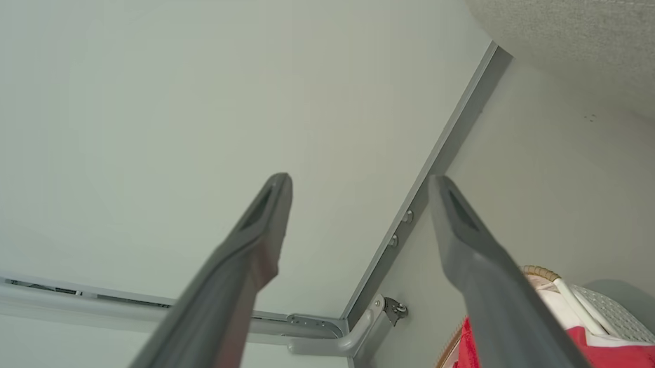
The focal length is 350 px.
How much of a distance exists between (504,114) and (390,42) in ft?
0.94

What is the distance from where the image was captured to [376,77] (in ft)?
2.25

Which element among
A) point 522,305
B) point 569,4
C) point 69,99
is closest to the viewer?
point 522,305

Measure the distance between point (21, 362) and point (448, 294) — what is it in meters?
0.84

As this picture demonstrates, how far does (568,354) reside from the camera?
57mm

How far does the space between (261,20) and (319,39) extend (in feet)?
0.37

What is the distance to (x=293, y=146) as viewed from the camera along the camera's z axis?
2.464 feet

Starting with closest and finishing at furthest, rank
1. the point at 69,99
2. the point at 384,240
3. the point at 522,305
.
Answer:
the point at 522,305 → the point at 69,99 → the point at 384,240

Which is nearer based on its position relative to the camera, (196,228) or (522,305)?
(522,305)

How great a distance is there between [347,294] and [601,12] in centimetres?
92.6

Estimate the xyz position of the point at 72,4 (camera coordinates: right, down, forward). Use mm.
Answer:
(-432, -303, 567)

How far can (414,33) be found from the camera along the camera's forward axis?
64.7 centimetres

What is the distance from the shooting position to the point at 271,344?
893 mm

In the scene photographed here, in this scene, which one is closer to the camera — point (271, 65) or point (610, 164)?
point (610, 164)

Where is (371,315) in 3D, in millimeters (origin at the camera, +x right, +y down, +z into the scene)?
(112, 330, 890)

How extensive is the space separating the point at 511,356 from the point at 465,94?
2.452 ft

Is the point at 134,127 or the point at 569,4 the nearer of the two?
the point at 569,4

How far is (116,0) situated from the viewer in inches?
22.56

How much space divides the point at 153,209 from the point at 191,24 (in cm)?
41.6

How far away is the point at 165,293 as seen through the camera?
3.045 feet

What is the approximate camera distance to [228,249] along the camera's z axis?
83 millimetres

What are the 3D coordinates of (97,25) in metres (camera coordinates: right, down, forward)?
(-0.400, -0.275, 0.588)

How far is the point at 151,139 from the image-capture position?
27.81 inches
